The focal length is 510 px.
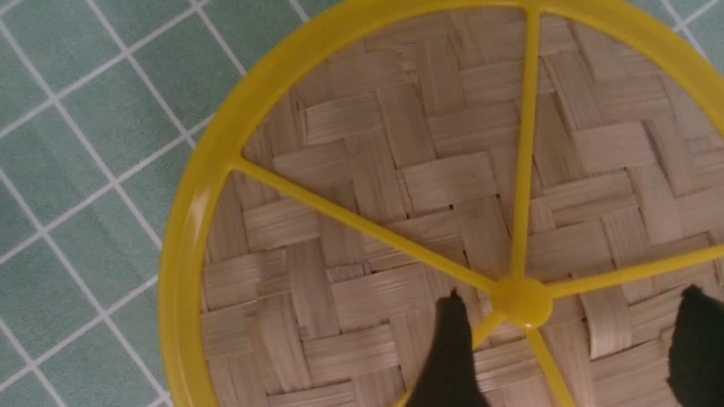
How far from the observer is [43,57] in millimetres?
231

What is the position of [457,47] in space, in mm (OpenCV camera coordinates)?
(39, -66, 212)

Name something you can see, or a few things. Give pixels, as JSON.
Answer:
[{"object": "knob", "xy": [521, 302]}]

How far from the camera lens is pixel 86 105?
23.0 cm

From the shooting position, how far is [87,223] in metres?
0.225

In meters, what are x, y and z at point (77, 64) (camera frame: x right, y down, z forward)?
(-0.128, -0.064, 0.231)

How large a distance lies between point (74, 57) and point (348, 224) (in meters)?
0.148

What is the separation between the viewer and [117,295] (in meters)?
0.223

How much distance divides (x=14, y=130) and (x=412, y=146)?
0.574 feet

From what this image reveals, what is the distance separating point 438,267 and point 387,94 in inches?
2.88

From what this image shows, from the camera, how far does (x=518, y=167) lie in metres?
0.209

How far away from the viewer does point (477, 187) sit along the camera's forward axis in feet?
0.683

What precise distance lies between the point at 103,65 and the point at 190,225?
93 millimetres

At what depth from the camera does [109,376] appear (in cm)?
22.0

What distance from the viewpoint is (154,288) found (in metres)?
0.224
